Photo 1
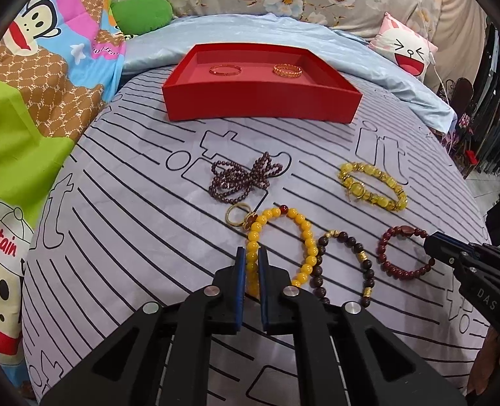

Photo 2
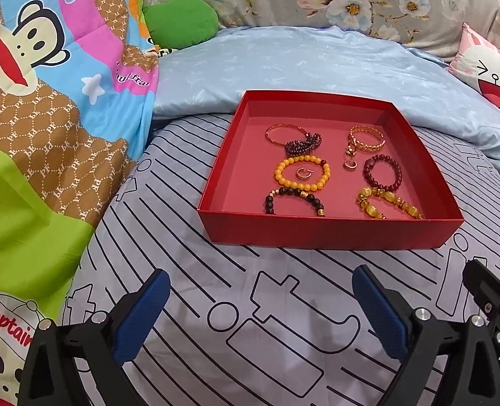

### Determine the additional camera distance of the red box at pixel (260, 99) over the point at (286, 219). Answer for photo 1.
roughly 4.8cm

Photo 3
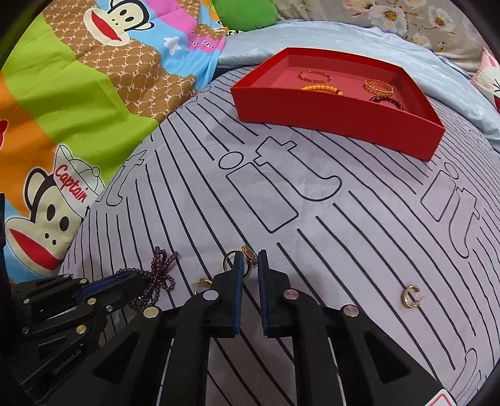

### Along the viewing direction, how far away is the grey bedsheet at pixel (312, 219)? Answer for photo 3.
roughly 14.4cm

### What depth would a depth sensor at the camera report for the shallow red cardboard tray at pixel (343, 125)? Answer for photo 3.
roughly 17.1cm

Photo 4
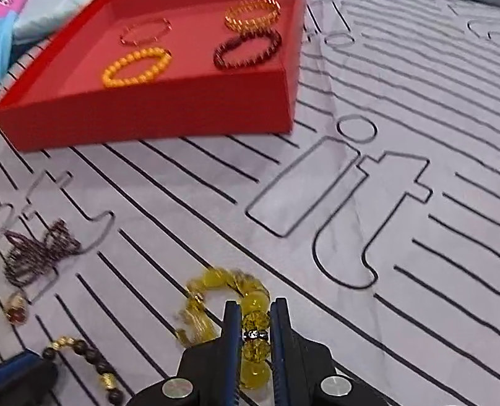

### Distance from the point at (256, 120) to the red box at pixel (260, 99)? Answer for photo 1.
roughly 2.6cm

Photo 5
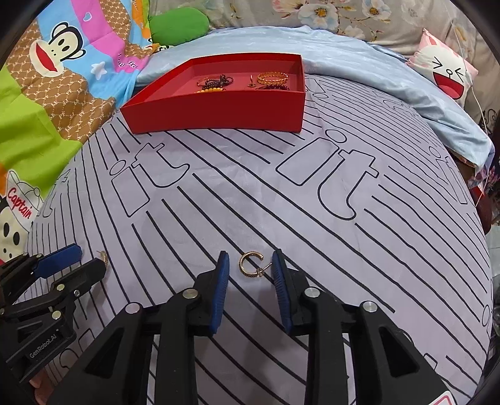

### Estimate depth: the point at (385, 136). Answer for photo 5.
roughly 19.6cm

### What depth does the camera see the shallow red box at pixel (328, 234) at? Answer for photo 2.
roughly 17.3cm

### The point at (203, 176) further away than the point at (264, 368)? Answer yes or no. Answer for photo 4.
yes

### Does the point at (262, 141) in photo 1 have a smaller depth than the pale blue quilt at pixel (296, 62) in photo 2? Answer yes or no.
yes

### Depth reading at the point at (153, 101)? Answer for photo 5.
roughly 18.4cm

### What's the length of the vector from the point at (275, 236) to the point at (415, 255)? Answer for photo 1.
roughly 14.3cm

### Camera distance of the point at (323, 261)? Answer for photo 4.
roughly 18.7cm

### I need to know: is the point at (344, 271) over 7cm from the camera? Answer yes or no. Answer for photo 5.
yes

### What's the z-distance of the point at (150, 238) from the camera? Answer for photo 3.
roughly 16.4cm

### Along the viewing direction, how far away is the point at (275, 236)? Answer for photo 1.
roughly 14.8cm

